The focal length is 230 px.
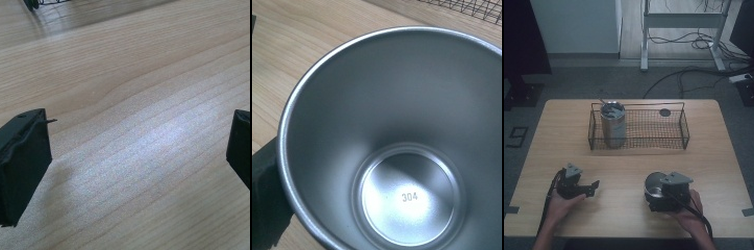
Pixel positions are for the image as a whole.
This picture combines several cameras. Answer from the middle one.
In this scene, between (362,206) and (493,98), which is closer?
(493,98)

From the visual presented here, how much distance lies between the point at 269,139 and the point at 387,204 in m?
0.13

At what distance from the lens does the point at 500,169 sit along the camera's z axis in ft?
0.27

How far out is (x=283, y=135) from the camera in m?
0.07

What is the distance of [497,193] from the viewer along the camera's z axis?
0.08 meters

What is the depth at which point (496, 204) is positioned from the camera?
0.08m

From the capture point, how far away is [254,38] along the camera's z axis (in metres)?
0.26

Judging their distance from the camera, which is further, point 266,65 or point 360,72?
point 266,65

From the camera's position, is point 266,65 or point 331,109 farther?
point 266,65

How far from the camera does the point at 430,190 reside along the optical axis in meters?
0.11

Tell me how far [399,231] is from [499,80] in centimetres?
7.4

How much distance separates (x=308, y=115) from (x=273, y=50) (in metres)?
0.20

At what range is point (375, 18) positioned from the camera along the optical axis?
26.2 cm

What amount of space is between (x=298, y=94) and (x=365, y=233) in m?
0.06

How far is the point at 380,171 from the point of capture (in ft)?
0.38

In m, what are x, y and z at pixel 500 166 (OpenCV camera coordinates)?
(0.047, 0.016, 0.083)

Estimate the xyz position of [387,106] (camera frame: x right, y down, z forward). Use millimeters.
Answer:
(4, -8, 100)

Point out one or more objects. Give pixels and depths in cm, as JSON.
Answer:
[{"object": "cup", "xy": [422, 129], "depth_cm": 10.9}]
